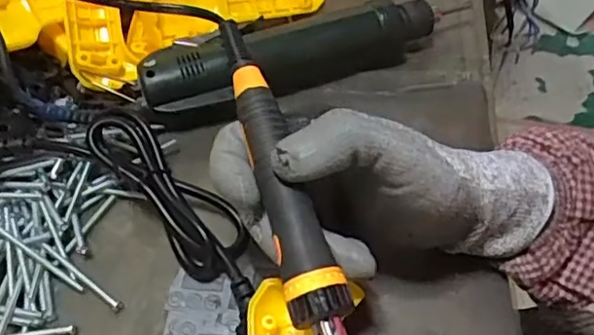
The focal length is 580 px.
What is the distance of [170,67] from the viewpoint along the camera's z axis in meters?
0.373

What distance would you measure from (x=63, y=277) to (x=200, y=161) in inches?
4.36

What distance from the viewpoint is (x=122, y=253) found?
337mm

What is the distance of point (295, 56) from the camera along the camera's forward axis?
1.315 feet

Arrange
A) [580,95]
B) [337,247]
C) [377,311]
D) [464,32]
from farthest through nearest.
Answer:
[580,95]
[464,32]
[377,311]
[337,247]

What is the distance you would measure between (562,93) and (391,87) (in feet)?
3.858

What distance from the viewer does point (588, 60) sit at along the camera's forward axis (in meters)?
1.467

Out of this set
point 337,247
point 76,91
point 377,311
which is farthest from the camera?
point 76,91

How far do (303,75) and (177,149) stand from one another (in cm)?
10.2

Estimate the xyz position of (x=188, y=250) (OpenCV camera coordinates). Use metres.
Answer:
(-0.061, 0.046, 0.325)

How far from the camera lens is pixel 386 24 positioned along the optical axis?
405mm

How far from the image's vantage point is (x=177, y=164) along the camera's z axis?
37.7cm

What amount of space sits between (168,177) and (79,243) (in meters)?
0.063

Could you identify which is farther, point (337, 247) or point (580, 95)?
point (580, 95)

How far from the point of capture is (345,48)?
15.93 inches

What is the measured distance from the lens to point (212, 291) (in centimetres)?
31.7

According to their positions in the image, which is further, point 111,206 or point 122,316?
point 111,206

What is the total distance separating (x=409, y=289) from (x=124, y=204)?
174 millimetres

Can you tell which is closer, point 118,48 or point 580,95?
point 118,48

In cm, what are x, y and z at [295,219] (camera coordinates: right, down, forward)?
(-0.1, 2.0, 23.2)

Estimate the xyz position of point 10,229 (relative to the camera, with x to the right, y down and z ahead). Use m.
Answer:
(-0.161, 0.035, 0.323)

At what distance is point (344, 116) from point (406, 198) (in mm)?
47

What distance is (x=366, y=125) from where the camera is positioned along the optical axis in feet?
0.764
